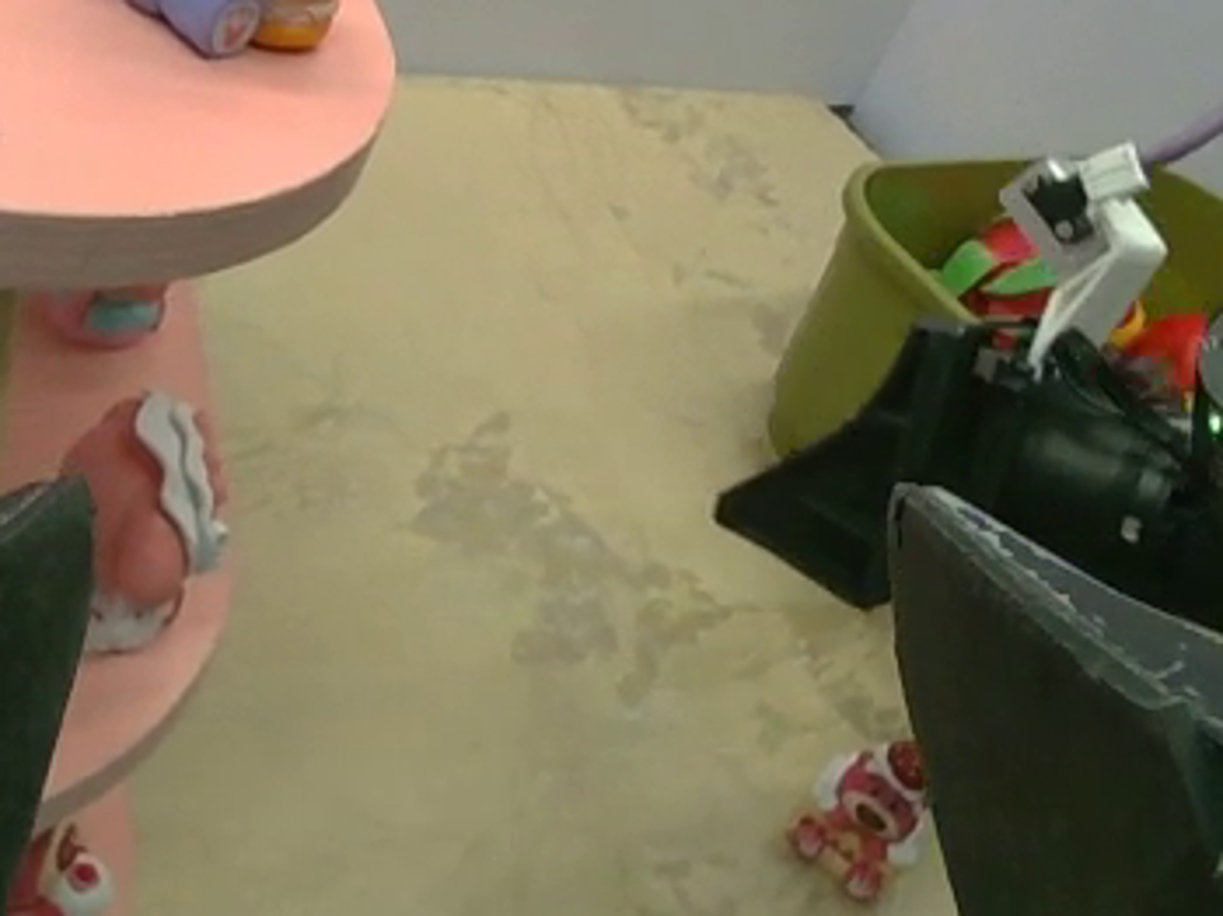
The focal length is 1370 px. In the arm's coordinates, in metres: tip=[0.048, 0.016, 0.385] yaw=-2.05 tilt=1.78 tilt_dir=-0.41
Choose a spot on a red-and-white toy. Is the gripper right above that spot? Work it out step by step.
Red-and-white toy: at (61, 893)
Spot straight below the gripper: below the picture
Gap right in the picture: about -0.044 m
Gap up in the picture: about 0.130 m
Picture right, in the arm's axes = (cos(yaw), sin(yaw)) = (cos(-2.05), sin(-2.05)) = (-0.461, -0.887)
Picture up, in the arm's axes = (-sin(yaw), cos(yaw)) = (0.887, -0.461)
Move = gap right * picture right + gap up * picture up = -0.044 * (-0.461, -0.887) + 0.130 * (0.887, -0.461) = (0.136, -0.021) m
New position = tip + move = (0.048, 0.016) + (0.136, -0.021) = (0.184, -0.005) m
Distance to move = sqrt(0.136^2 + (-0.021)^2) = 0.138 m
Lined up (within 0.02 m)? 0.138 >= 0.02, so no
